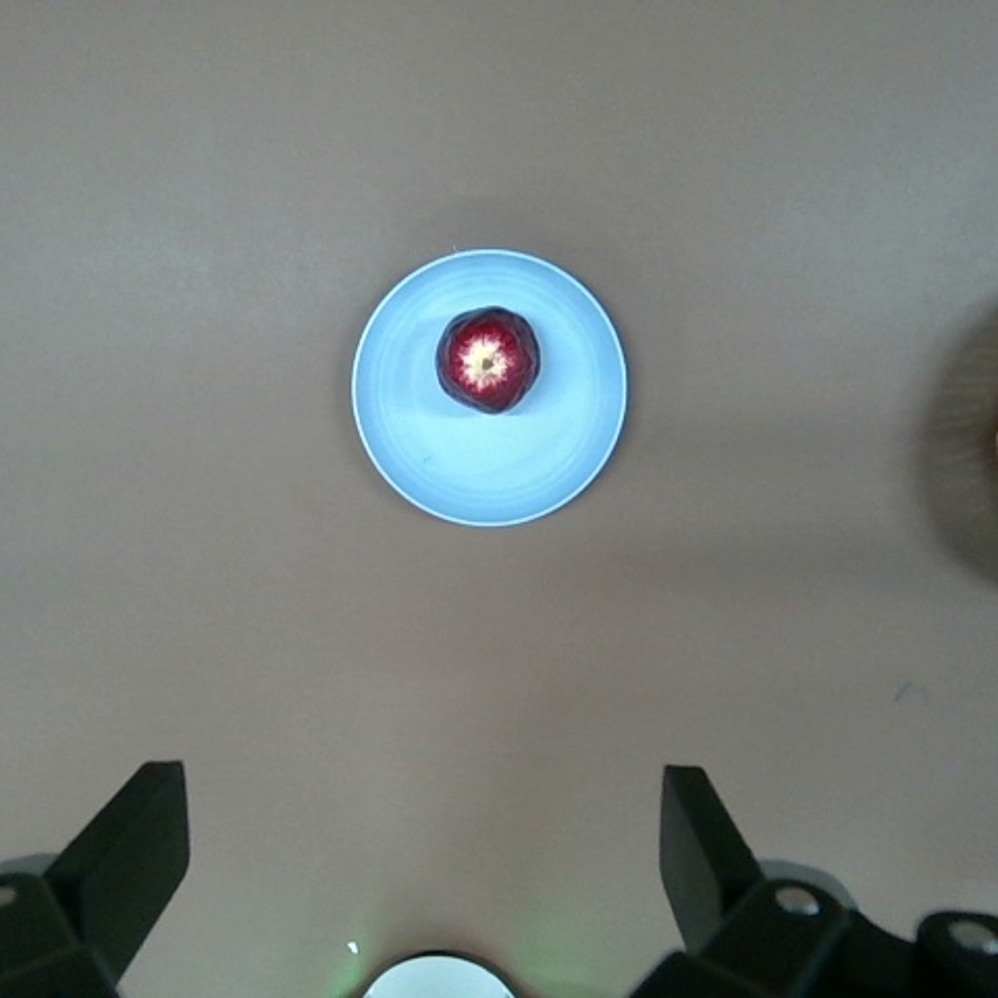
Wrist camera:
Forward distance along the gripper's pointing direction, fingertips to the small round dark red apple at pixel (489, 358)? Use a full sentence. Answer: The approach depth from the fingertips to the small round dark red apple at pixel (489, 358) is about 36.8 centimeters.
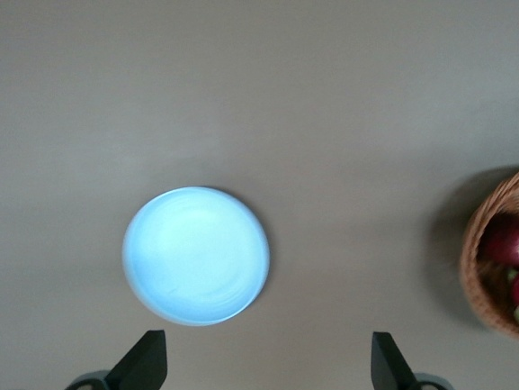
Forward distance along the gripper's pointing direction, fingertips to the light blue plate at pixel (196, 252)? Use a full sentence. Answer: The approach depth from the fingertips to the light blue plate at pixel (196, 252) is about 34.4 centimeters.
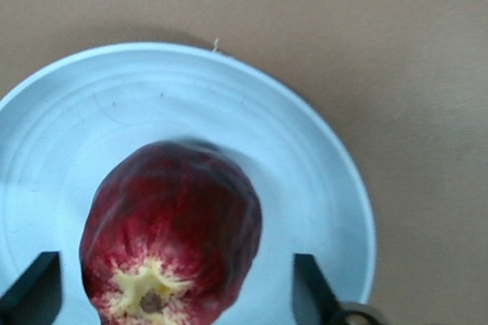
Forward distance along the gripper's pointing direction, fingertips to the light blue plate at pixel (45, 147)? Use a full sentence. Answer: The approach depth from the fingertips to the light blue plate at pixel (45, 147) is about 4.7 centimeters.
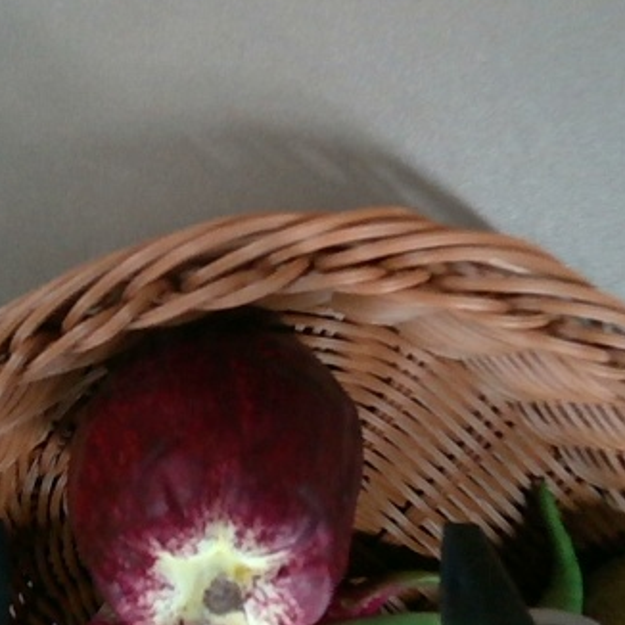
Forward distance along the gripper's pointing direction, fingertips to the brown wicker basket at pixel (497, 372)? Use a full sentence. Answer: The approach depth from the fingertips to the brown wicker basket at pixel (497, 372) is about 4.8 centimeters.
